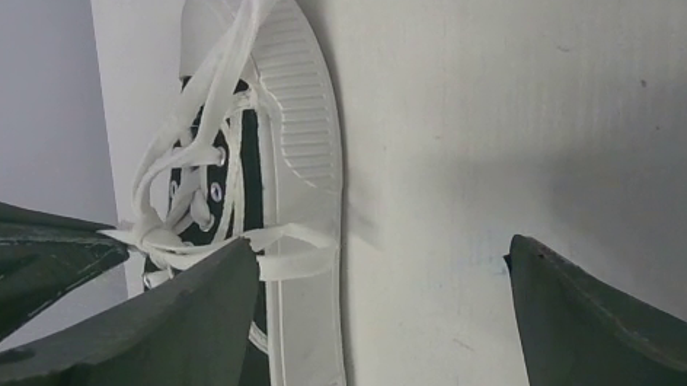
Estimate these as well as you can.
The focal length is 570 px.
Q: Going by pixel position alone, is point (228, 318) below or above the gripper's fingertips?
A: below
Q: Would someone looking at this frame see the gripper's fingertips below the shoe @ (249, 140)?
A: yep
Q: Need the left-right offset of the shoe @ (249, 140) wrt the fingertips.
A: left by 5.4 cm
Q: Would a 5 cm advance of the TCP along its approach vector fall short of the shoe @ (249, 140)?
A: yep
